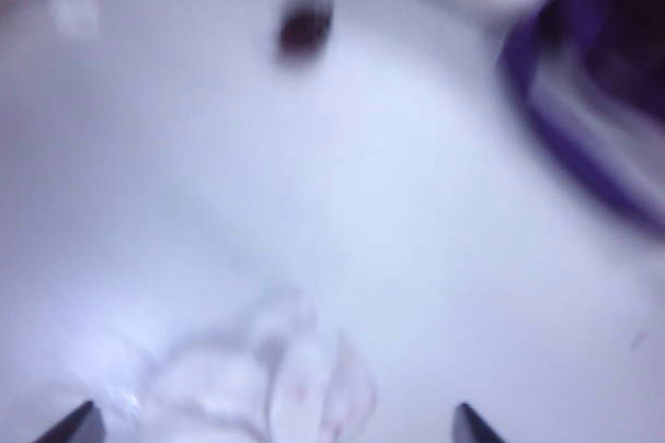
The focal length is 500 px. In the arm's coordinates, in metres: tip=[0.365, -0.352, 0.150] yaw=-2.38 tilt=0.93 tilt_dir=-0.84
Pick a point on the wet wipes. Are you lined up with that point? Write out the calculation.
Wet wipes: pixel (261, 395)
Going straight down, the gripper lands at: (282, 422)
Error right in the image ≈ -0.009 m
Error up in the image ≈ 0.010 m
Image right, in the arm's axes = (cos(yaw), sin(yaw)) = (cos(-2.38), sin(-2.38)) = (-0.724, -0.690)
Image up, in the arm's axes = (-sin(yaw), cos(yaw)) = (0.690, -0.724)
Move = error right * image right + error up * image up = -0.009 * (-0.724, -0.690) + 0.010 * (0.690, -0.724) = (0.013, -0.001) m
Target = tip + move = (0.365, -0.352) + (0.013, -0.001) = (0.378, -0.353) m
Length of the move = sqrt(0.013^2 + (-0.001)^2) = 0.013 m
Lined up (within 0.02 m)? 0.013 < 0.02, so yes
